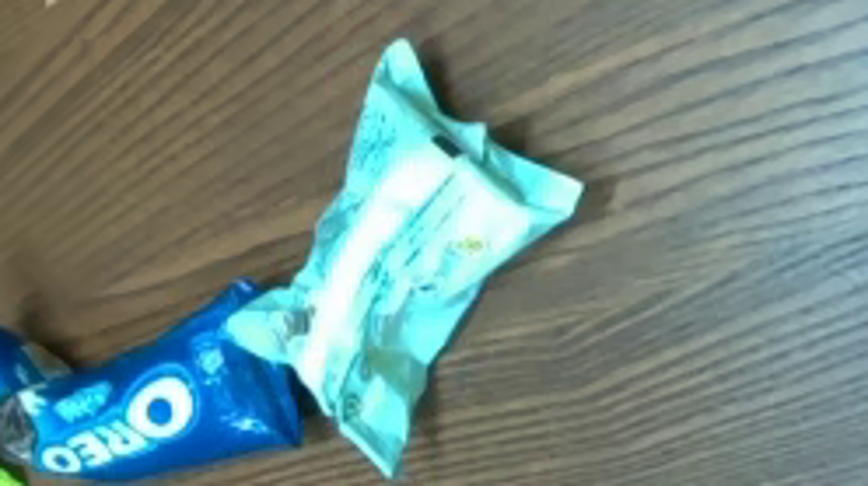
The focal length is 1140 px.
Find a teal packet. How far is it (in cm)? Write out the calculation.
Location: (446, 204)
Endpoints: (308, 382), (481, 128)
Apparent span = sqrt((481 - 308)^2 + (382 - 128)^2) = 307 px
Physical span ≈ 9.9 cm
Depth = focal length * physical span / apparent span = 1140 * 9.9 / 307 = 36.8 cm
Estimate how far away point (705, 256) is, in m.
0.329
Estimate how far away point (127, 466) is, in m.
0.435
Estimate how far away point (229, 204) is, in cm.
43.7
